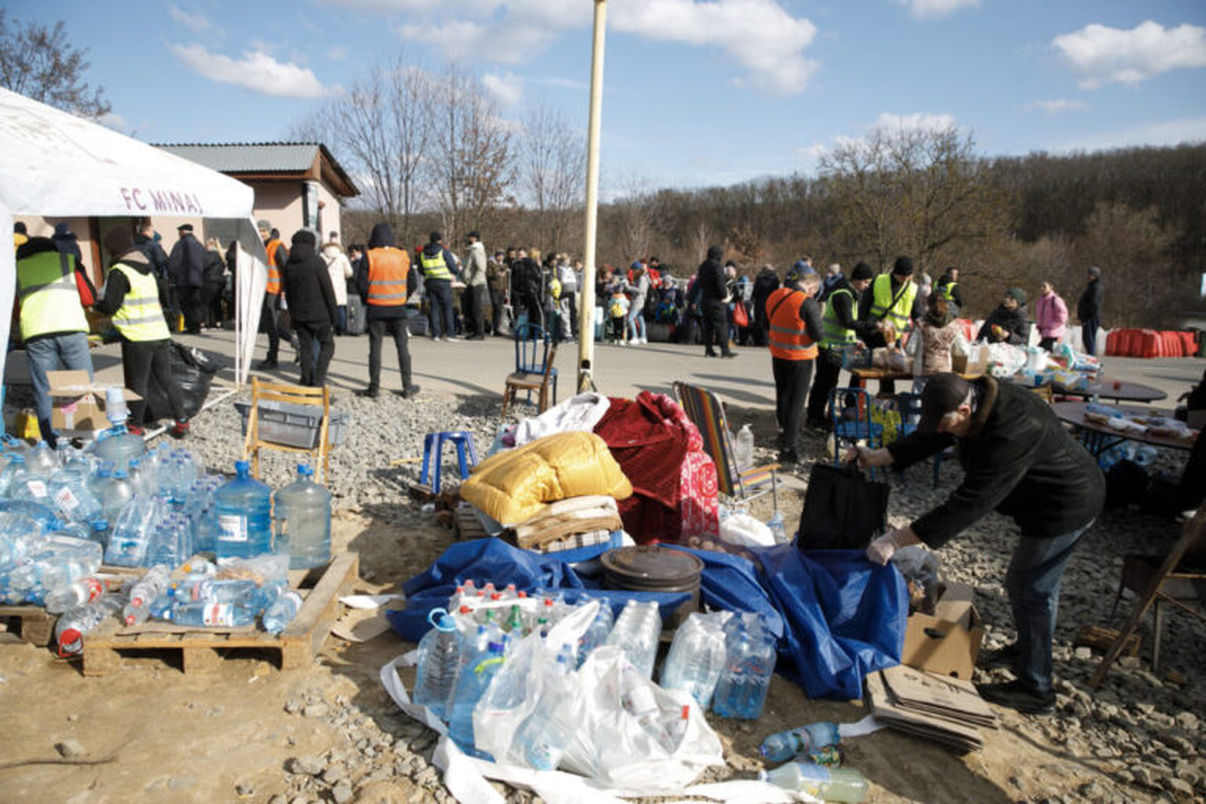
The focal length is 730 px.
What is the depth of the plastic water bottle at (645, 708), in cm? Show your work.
Edges: (624, 666), (672, 752)
True size ≈ 39.1 cm
Size in the image = √((672 − 624)² + (752 − 666)²) = 98 px
Distance = focal length × true size ÷ size in the image = 730 × 39.1 ÷ 98 = 291.3 cm
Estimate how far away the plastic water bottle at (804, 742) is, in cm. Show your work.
Edges: (759, 752), (839, 732)
True size ≈ 35.1 cm
Size in the image = √((839 − 759)² + (752 − 732)²) = 82 px
Distance = focal length × true size ÷ size in the image = 730 × 35.1 ÷ 82 = 312.5 cm
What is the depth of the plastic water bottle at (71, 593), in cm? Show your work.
Edges: (45, 607), (103, 584)
True size ≈ 31.7 cm
Size in the image = √((103 − 45)² + (607 − 584)²) = 62 px
Distance = focal length × true size ÷ size in the image = 730 × 31.7 ÷ 62 = 373.2 cm
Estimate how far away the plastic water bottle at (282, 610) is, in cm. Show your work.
Edges: (299, 594), (264, 631)
True size ≈ 25.7 cm
Size in the image = √((299 − 264)² + (631 − 594)²) = 51 px
Distance = focal length × true size ÷ size in the image = 730 × 25.7 ÷ 51 = 367.9 cm
